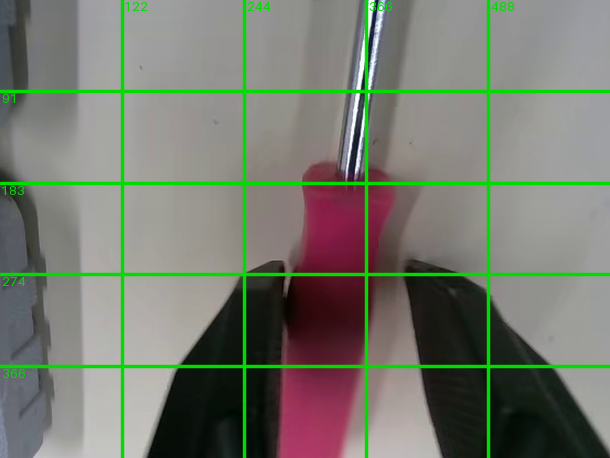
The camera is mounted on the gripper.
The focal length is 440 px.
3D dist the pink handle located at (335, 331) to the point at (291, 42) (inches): 2.4
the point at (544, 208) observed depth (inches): 3.6
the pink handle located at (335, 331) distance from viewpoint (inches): 3.7
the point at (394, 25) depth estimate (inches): 3.2
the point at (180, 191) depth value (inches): 4.1
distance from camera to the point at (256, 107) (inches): 3.7
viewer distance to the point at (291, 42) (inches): 3.4
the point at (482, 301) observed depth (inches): 3.0
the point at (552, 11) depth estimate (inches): 3.1
